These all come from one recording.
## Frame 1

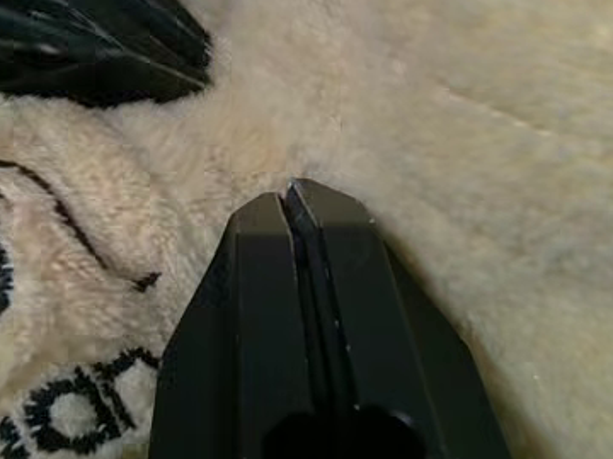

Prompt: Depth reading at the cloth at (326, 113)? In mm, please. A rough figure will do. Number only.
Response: 101

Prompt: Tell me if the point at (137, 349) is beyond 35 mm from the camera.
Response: Yes.

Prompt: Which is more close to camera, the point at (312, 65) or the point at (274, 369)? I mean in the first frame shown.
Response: point at (274, 369)

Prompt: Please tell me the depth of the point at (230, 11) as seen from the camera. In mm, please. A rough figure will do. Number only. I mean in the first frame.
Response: 115

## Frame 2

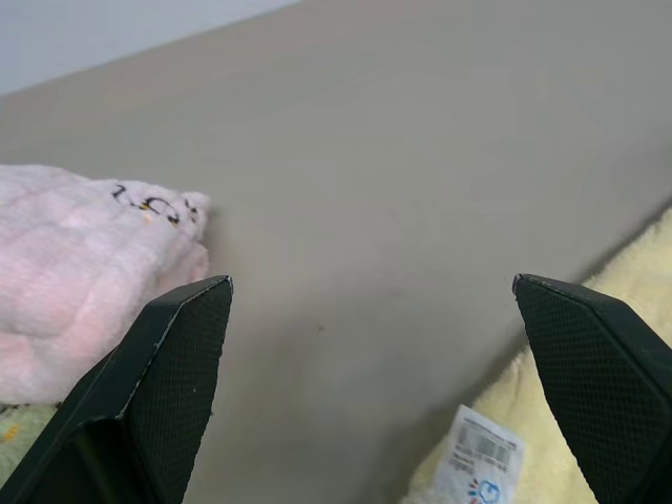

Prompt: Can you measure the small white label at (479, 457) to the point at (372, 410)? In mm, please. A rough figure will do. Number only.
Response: 47

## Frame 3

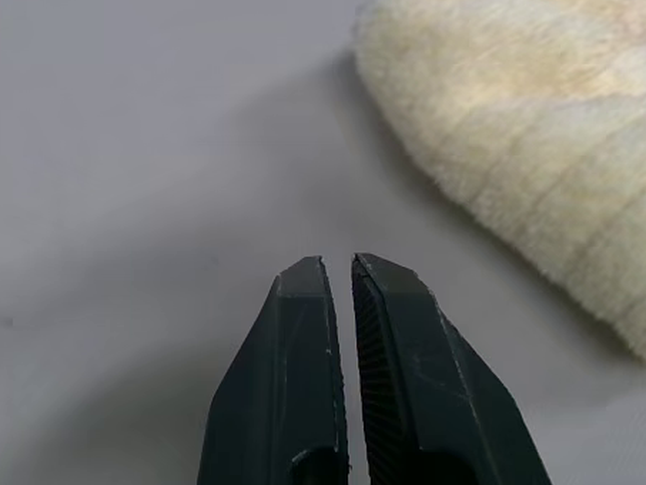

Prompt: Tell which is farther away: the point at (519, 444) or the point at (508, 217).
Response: point at (508, 217)

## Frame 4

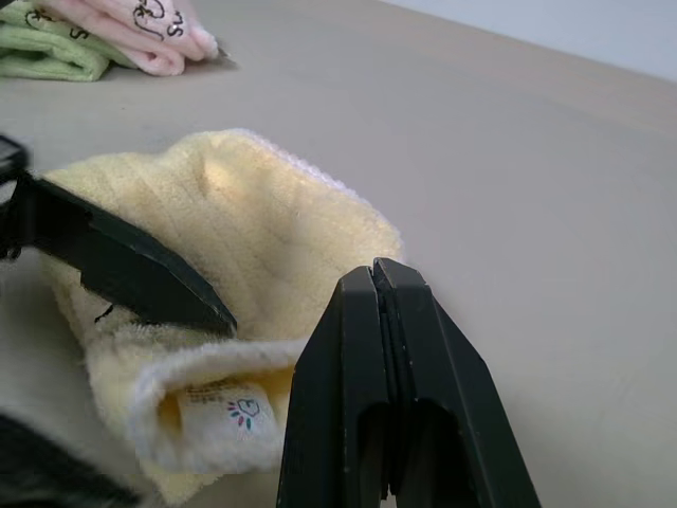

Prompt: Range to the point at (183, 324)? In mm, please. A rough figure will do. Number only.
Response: 127

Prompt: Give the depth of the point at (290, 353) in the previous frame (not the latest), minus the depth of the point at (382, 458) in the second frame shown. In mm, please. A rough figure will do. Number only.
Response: -86

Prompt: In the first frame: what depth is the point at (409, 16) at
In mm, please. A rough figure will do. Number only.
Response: 94

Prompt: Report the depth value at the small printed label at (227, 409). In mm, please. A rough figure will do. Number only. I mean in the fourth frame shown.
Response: 113

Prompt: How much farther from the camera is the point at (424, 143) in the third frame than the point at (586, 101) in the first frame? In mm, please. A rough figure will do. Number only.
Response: 49

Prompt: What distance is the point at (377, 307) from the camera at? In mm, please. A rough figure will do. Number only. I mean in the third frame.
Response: 78

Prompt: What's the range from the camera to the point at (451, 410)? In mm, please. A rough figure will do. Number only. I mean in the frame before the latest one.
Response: 65

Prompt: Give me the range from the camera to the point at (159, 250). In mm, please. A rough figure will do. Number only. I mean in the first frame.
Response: 95

